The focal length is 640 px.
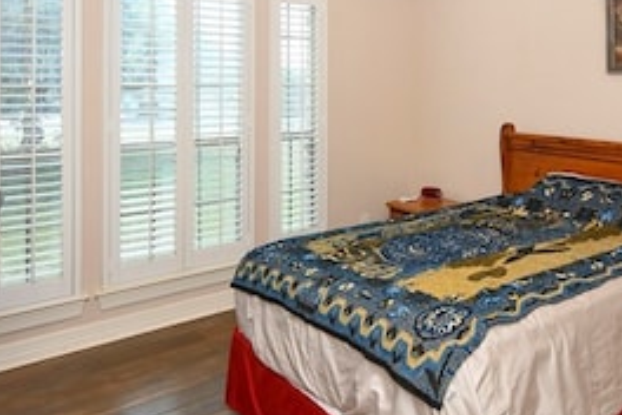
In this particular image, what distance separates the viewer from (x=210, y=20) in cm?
394

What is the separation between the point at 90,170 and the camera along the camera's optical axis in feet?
12.2

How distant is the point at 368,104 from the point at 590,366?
289cm

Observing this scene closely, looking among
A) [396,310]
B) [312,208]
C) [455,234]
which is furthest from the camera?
[312,208]

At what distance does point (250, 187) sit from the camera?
4266mm

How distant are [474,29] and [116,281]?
2.79m

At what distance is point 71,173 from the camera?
3.66m

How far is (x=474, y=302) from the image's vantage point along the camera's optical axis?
2162 millimetres

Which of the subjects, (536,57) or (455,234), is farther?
(536,57)

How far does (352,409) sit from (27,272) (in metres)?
2.16

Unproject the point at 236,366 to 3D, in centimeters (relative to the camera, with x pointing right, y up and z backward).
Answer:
(-29, -65, -299)

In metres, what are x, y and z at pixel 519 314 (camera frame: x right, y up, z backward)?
(0.68, -0.33, -2.07)

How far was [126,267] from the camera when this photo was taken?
3.92 meters

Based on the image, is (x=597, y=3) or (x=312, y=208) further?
(x=312, y=208)

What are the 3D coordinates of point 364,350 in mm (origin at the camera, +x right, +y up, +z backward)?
(185, -437, -2148)

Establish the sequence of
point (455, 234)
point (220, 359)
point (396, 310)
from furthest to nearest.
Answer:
1. point (220, 359)
2. point (455, 234)
3. point (396, 310)

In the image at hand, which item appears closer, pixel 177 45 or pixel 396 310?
pixel 396 310

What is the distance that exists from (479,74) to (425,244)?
1.92 meters

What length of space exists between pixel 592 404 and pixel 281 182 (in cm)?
265

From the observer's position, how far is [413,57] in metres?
4.85

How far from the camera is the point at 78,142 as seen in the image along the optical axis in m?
3.65

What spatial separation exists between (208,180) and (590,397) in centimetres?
263

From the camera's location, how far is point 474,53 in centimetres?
435
